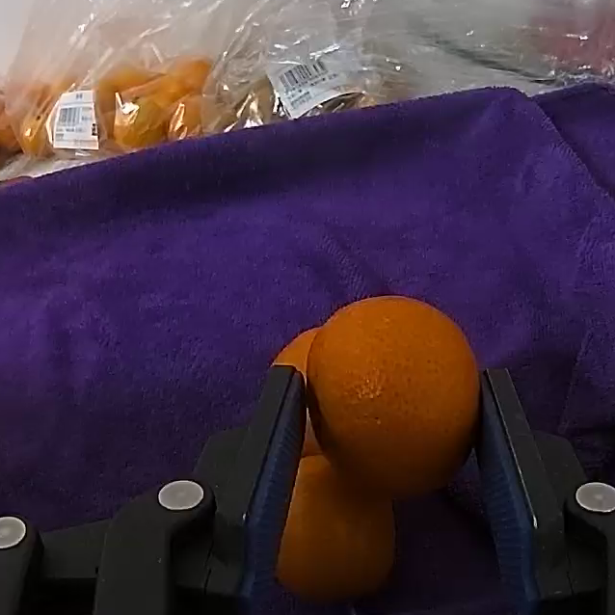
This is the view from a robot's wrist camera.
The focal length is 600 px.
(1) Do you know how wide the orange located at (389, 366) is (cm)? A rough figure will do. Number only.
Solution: 3
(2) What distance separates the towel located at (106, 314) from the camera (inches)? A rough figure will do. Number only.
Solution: 9
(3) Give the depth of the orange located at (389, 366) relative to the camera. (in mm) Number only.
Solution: 102
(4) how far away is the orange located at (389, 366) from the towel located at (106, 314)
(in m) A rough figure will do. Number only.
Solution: 0.16
